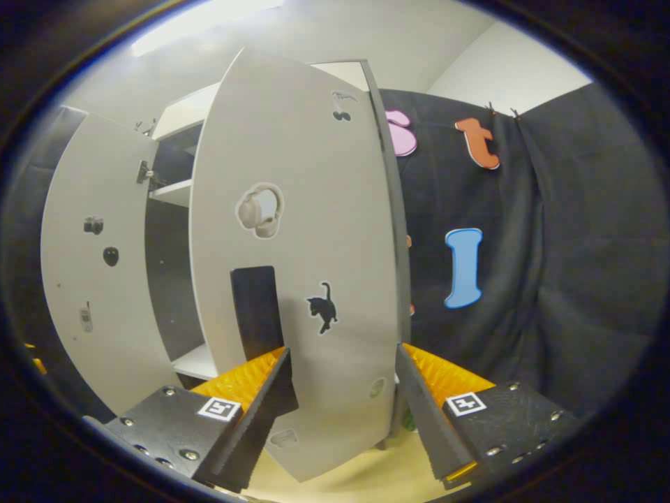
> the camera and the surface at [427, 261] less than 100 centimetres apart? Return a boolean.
true
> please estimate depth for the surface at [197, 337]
50.6 centimetres
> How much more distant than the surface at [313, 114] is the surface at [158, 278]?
14.9 centimetres
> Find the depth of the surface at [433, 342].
70.3 centimetres
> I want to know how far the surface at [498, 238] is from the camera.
67.9 centimetres
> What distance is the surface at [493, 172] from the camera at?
67.2 centimetres
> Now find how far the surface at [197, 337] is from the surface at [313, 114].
65.6 centimetres
